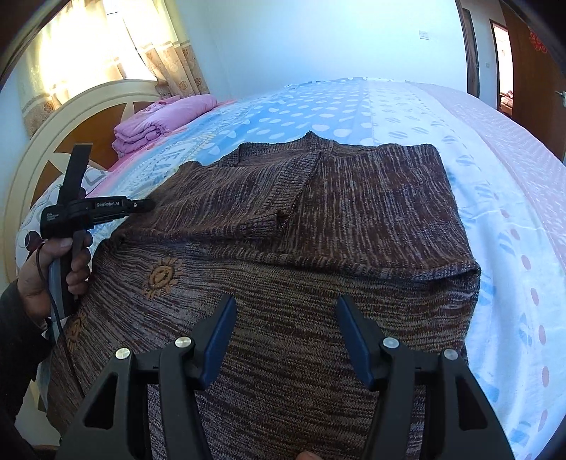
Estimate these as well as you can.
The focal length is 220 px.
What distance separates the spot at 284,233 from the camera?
about 168 mm
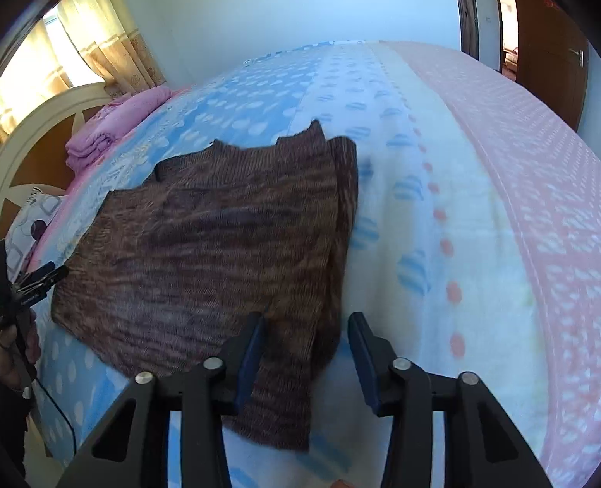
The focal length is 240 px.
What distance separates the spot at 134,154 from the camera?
about 465 mm
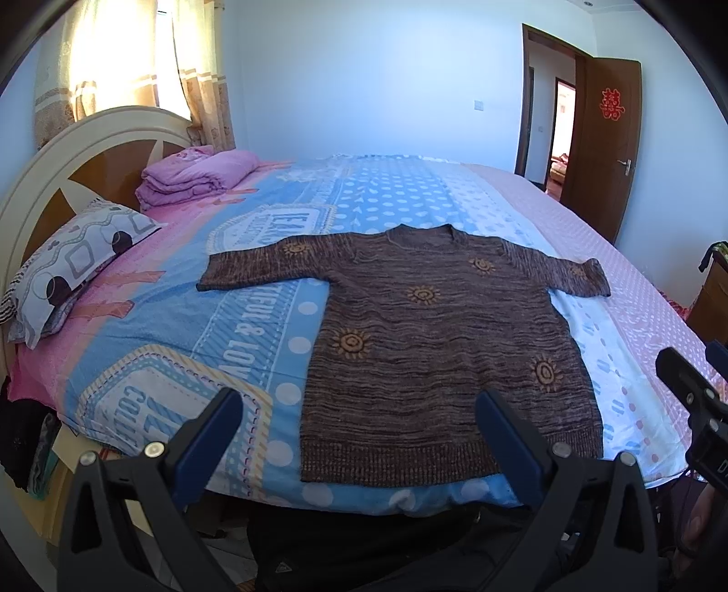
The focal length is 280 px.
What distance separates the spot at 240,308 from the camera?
about 413 mm
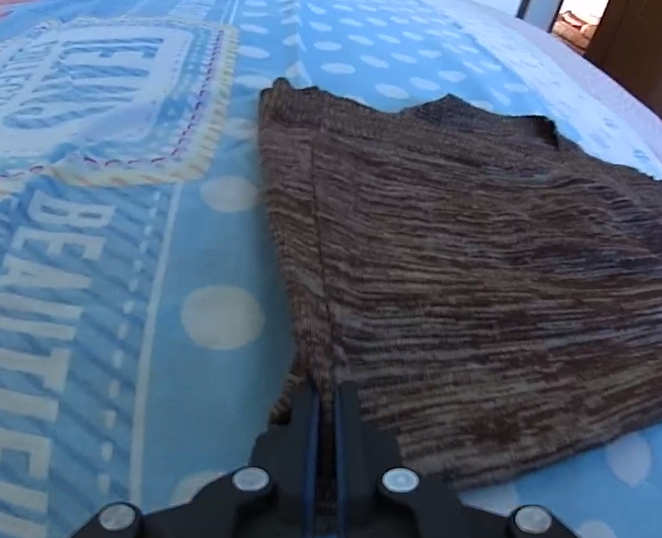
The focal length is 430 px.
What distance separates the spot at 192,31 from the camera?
about 366 mm
